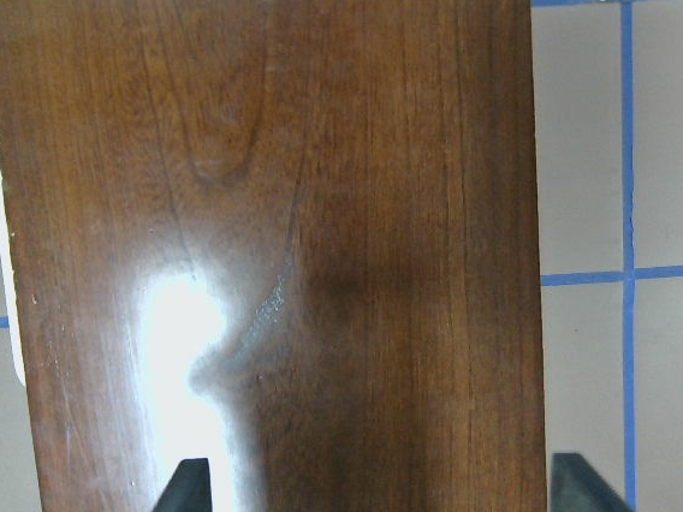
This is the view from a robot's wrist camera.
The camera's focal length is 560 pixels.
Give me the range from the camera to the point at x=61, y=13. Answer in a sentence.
The point at x=61, y=13 has a depth from the camera of 26.1 cm.
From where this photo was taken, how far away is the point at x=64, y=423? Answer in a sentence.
By my estimate, the point at x=64, y=423 is 27.4 cm from the camera.
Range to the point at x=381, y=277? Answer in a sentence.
From the lens, the point at x=381, y=277 is about 27.6 cm away.
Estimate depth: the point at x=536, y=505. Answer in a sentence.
From where the picture was taken, the point at x=536, y=505 is about 28.8 cm away.
